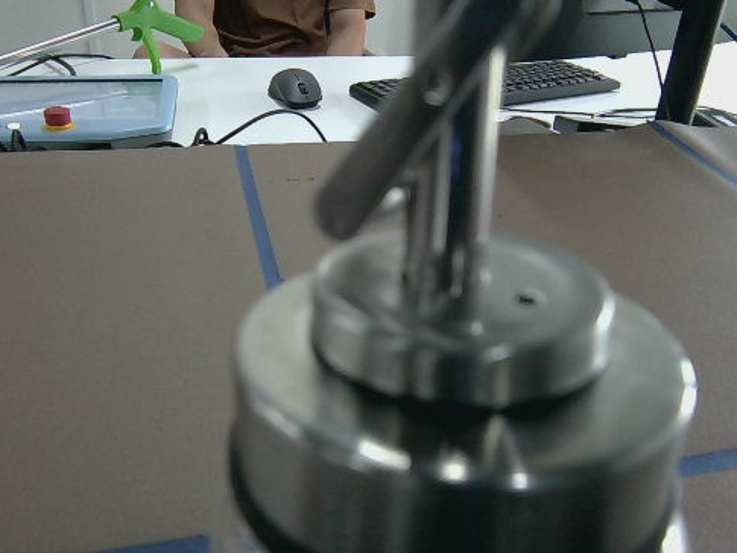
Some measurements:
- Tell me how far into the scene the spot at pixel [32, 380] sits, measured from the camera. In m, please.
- Somewhere near 0.327 metres.
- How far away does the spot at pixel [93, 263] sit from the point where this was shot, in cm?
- That's 41.9 centimetres.
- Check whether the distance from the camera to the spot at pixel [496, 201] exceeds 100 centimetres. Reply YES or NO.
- NO
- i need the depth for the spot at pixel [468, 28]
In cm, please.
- Approximately 14.8 centimetres.
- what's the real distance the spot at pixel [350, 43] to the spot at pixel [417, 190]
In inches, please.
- 61.1 inches or so.
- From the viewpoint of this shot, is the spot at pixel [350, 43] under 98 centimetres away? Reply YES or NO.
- NO
